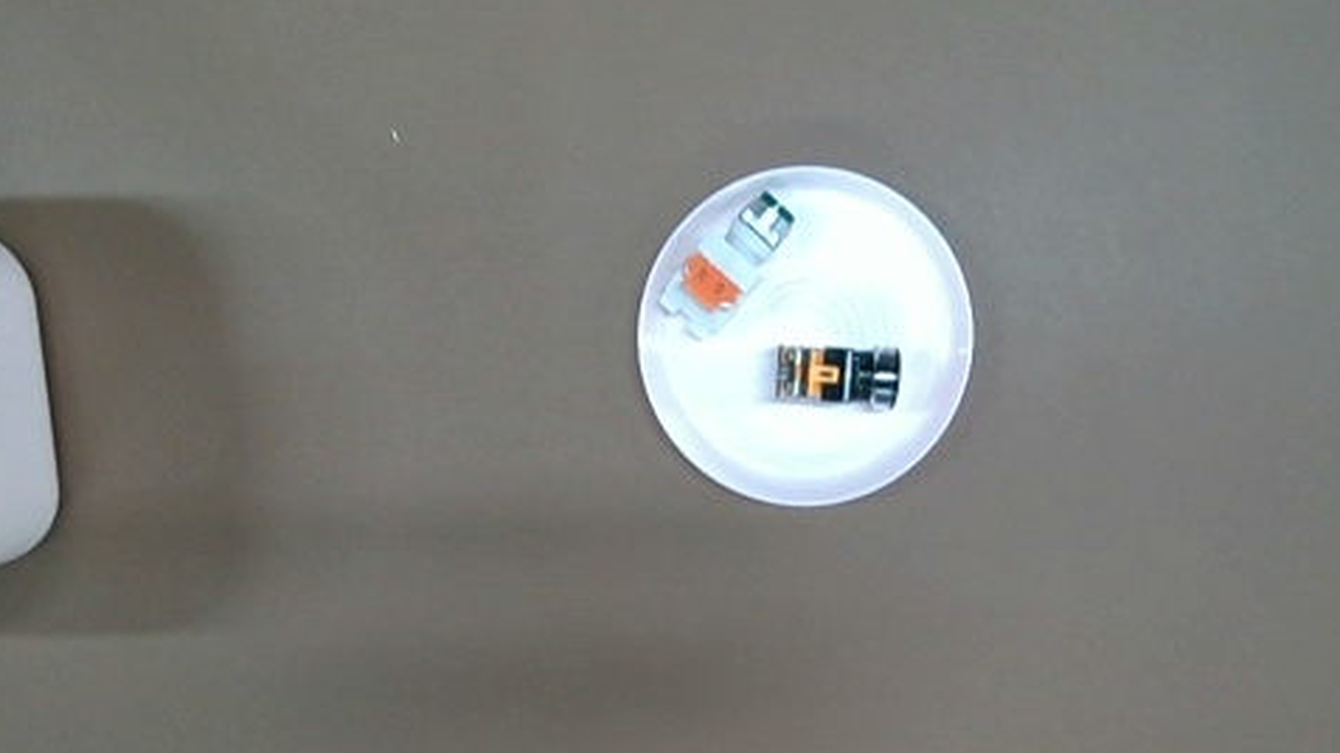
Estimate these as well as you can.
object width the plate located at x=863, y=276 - 18.4 cm
